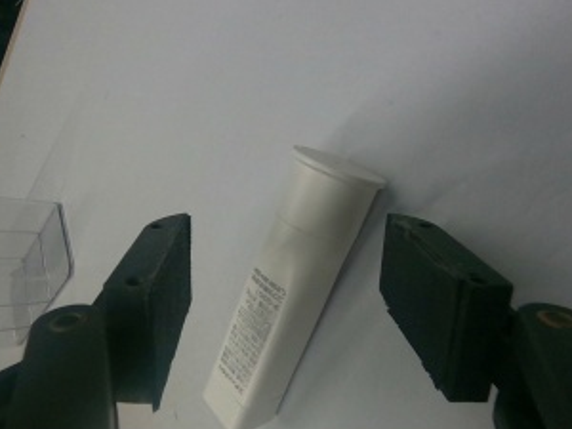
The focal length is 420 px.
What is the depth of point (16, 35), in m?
0.384
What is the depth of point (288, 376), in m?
0.143
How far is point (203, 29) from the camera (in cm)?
19.0
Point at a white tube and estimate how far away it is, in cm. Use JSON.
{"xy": [290, 283], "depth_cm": 12.9}
